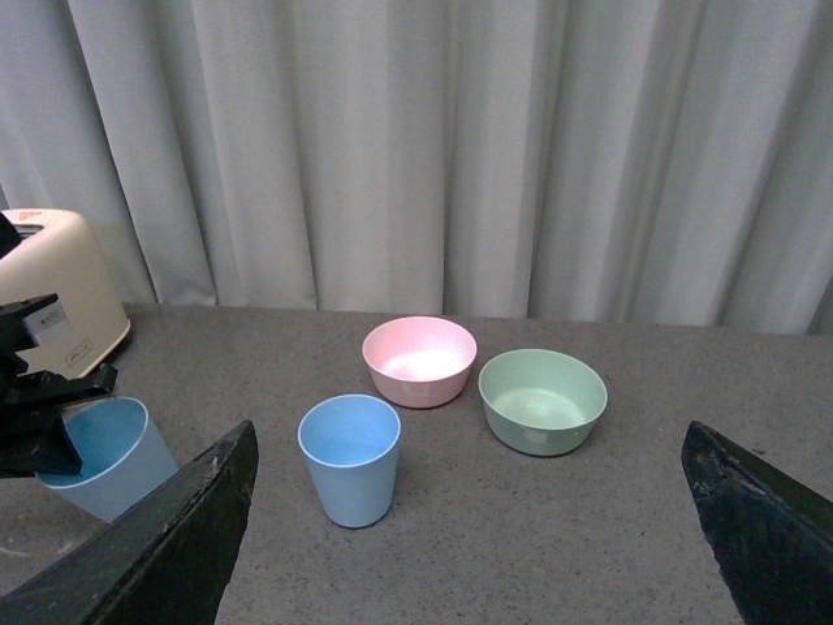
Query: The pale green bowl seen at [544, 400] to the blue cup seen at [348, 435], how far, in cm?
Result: 21.7 cm or so.
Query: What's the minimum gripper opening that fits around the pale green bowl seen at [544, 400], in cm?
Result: About 11.6 cm across.
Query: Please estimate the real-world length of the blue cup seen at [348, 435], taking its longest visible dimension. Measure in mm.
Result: 102 mm.
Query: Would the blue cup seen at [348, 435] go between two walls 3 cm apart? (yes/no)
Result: no
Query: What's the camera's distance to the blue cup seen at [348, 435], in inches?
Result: I'd estimate 17.3 in.
